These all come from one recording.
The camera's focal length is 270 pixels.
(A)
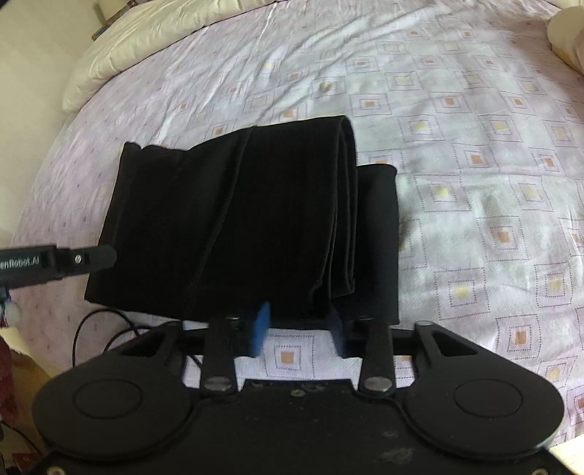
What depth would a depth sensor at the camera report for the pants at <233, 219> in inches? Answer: 8.3
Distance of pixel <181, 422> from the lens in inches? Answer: 1.6
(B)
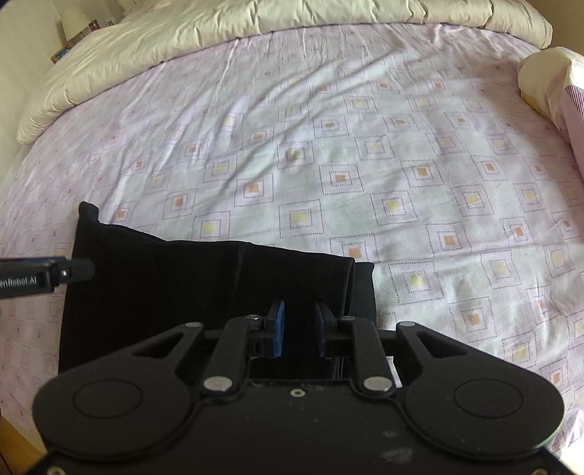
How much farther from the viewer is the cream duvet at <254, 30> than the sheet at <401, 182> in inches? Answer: 7.6
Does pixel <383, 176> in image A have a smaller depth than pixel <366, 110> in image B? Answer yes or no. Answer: Yes
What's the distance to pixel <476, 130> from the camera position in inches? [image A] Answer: 8.5
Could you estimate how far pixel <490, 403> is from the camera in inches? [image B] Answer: 1.7
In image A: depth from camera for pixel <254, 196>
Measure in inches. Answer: 8.3
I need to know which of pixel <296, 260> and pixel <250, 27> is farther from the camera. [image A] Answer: pixel <250, 27>
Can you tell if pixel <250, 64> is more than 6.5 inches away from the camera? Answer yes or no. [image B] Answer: Yes
